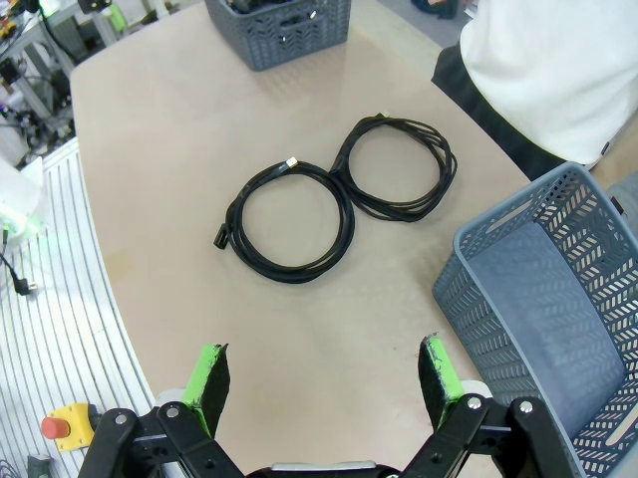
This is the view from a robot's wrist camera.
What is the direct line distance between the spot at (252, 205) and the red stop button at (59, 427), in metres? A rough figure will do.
0.47 metres

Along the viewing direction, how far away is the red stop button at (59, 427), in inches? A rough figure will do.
16 inches

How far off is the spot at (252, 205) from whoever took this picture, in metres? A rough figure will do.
0.47 metres

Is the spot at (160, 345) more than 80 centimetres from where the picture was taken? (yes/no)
no

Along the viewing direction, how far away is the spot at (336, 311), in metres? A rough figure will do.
0.41 metres

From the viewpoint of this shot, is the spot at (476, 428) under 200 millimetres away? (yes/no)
yes

